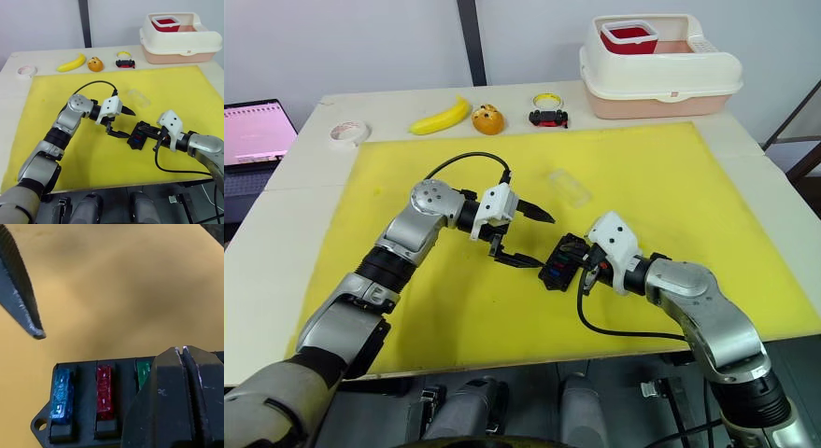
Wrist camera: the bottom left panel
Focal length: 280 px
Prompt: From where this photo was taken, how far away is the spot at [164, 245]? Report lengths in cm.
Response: 18.8 centimetres.

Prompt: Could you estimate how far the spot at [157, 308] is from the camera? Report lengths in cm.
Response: 15.7 centimetres.

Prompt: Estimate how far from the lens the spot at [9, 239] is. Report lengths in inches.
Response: 4.1 inches.

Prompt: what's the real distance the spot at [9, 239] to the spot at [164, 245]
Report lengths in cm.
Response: 11.4 centimetres.

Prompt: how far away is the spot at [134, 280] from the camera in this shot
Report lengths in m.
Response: 0.170 metres.

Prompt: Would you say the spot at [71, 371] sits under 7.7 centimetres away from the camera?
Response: No.

